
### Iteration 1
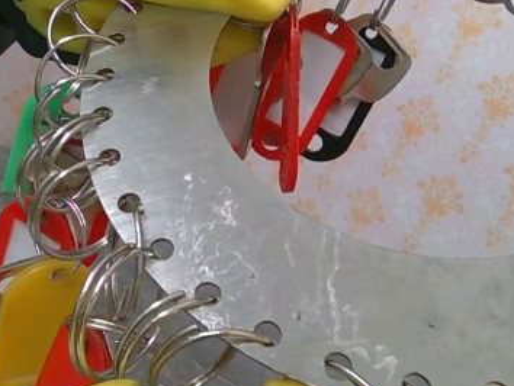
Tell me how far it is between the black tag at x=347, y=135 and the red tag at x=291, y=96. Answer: 4.9 cm.

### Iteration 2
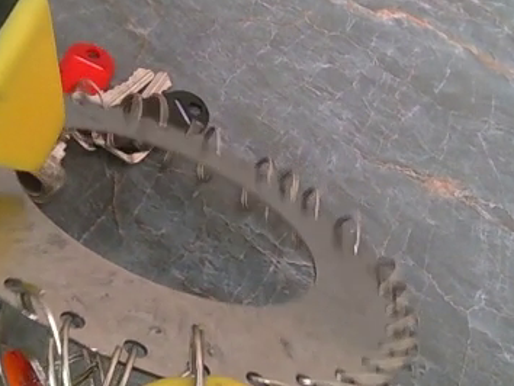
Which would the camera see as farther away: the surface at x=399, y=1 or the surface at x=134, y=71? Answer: The surface at x=399, y=1.

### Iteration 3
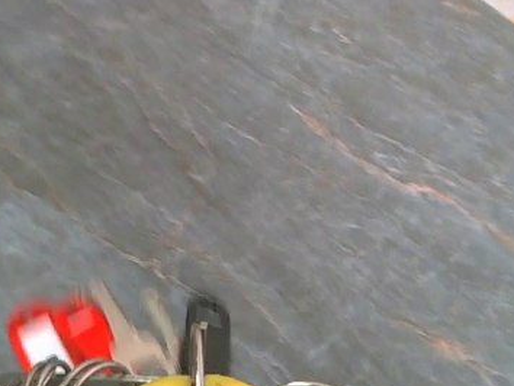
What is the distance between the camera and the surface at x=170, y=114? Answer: 35.4 cm.

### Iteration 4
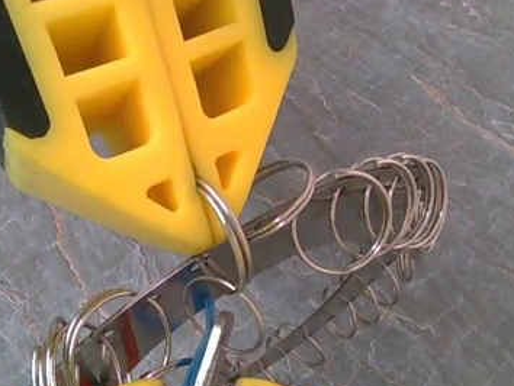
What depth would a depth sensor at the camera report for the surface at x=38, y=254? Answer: 30.1 cm.
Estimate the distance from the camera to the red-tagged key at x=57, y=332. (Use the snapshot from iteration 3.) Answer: 23.2 cm.
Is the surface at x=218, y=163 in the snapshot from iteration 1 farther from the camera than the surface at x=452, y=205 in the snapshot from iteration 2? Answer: No.
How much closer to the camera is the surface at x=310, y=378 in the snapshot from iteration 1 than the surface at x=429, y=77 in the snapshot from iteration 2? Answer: 21.7 cm.
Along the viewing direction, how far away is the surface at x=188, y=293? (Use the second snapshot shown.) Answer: 20.4 cm.
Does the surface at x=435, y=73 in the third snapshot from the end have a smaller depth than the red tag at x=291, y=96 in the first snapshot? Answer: No.
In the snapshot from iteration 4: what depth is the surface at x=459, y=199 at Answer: 36.5 cm.
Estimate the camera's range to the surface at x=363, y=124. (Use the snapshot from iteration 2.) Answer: 27.2 cm.
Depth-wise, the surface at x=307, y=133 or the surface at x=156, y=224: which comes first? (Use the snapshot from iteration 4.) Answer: The surface at x=156, y=224.
